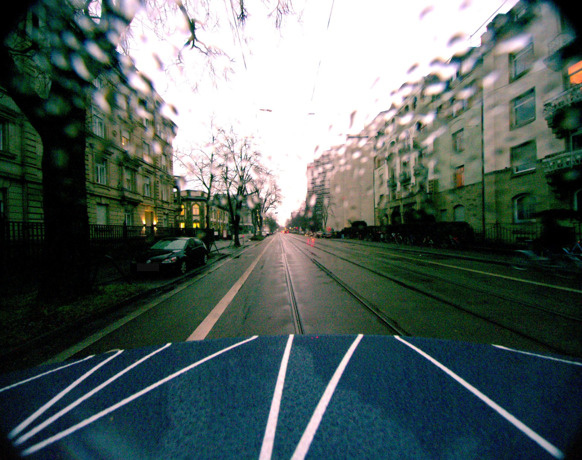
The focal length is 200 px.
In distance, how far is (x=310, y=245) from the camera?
73.1 feet

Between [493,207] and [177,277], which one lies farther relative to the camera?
[493,207]

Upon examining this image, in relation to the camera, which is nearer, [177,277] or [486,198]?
[177,277]

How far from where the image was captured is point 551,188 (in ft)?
40.4

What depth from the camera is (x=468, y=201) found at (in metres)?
18.7

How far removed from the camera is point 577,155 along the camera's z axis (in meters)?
10.8

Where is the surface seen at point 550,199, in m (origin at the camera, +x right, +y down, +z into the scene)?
(16.20, -2.05, 12.81)

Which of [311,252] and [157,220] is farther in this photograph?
[157,220]

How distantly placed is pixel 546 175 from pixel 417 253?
32.0ft

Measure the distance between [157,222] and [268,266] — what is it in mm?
21090

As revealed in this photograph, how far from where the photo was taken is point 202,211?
39611mm

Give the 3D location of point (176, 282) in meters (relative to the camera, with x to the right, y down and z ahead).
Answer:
(-4.16, 1.81, 7.33)

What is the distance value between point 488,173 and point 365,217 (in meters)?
26.6

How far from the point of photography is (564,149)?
12153 millimetres

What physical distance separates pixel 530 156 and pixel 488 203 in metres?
3.81

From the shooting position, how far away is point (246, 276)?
7836 mm

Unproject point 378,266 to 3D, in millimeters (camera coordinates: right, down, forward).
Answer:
(3794, 1512, 8993)

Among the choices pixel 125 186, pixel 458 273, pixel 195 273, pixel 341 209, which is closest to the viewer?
pixel 458 273

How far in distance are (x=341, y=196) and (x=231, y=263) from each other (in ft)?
191

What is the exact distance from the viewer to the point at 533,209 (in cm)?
1462

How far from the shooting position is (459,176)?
20.8 m

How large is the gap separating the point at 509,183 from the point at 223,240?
34.3 m

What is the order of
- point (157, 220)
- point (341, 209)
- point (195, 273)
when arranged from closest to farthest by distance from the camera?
1. point (195, 273)
2. point (157, 220)
3. point (341, 209)
